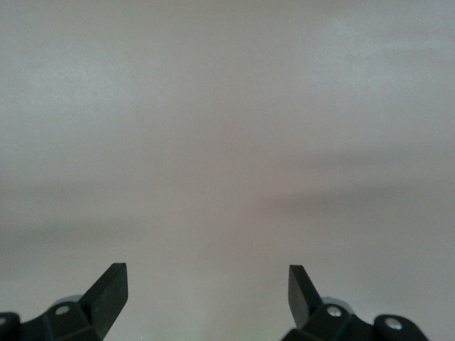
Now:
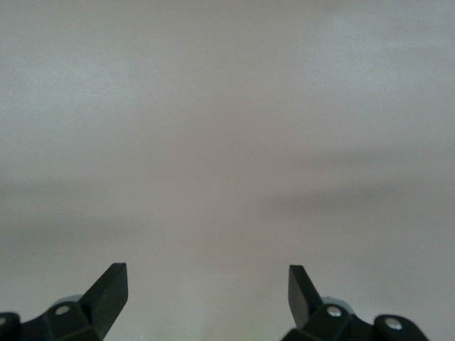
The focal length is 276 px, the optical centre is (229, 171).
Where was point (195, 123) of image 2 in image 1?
[195, 125]
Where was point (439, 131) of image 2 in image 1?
[438, 131]
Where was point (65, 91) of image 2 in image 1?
[66, 93]
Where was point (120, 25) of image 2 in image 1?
[120, 26]
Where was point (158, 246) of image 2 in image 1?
[159, 246]
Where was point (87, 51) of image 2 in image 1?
[87, 52]
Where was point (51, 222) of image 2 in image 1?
[51, 223]
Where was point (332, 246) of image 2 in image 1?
[331, 247]
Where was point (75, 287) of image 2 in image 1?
[75, 287]
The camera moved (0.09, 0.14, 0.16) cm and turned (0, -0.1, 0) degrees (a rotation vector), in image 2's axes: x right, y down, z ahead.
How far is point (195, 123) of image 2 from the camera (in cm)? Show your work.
In image 1: (195, 125)
Lens distortion: small
Corrected for the turn = (195, 125) rotated by (0, 0.1, 0) degrees = (195, 125)
Shift in y = 125 − 123 = 2 px, too small to triangulate
Estimated depth ≈ 49.1 cm
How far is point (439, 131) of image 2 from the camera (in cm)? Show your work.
In image 1: (438, 131)
Lens distortion: small
Corrected for the turn = (438, 131) rotated by (0, 0.1, 0) degrees = (439, 131)
Shift in x = 439 − 439 = 0 px, too small to triangulate
Estimated depth ≈ 49.8 cm
